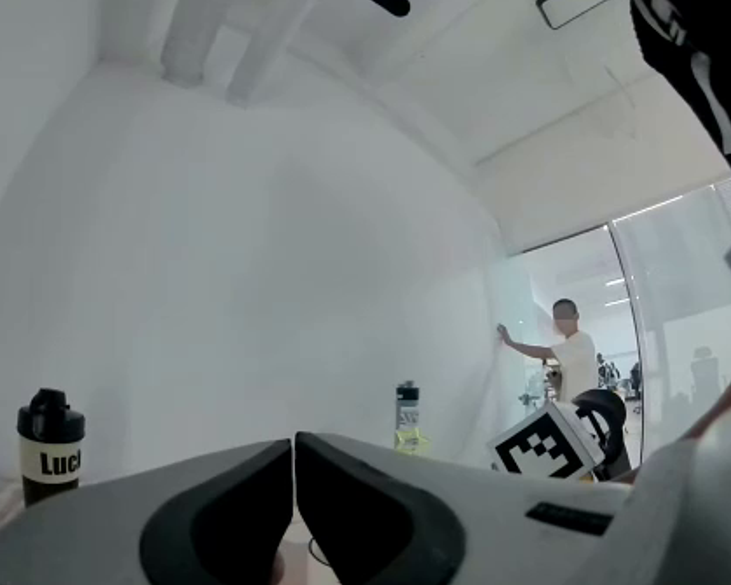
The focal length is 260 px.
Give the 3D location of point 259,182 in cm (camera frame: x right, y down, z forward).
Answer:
(-30.0, -32.9, 69.7)

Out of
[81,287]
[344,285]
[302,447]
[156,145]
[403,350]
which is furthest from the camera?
[403,350]

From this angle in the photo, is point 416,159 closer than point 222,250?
No

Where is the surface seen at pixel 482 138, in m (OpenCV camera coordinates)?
(1.237, -1.534, 2.481)

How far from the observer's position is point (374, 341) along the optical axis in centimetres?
86.5

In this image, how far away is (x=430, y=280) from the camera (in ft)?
3.96

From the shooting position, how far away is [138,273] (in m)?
0.42

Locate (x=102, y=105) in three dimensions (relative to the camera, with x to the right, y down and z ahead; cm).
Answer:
(-66.4, -52.7, 39.5)

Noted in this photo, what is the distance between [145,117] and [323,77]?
951 mm

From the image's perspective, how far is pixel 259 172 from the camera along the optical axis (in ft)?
2.32

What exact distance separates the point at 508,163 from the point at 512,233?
745 millimetres

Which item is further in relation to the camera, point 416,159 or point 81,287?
point 416,159

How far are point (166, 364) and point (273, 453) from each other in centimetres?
50.9

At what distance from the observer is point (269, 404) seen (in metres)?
0.57

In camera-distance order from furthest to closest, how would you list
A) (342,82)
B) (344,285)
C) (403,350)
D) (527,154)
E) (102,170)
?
(527,154) > (342,82) > (403,350) > (344,285) > (102,170)

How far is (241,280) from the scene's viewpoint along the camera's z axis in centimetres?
59.3

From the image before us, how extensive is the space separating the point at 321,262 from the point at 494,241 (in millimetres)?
1818

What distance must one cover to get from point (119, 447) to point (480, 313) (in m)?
1.68

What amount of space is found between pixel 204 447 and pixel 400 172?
1.38m

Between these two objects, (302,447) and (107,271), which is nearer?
(302,447)

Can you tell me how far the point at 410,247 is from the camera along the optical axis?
1.16 metres

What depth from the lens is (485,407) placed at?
54.04 inches

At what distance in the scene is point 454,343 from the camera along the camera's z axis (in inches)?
48.94
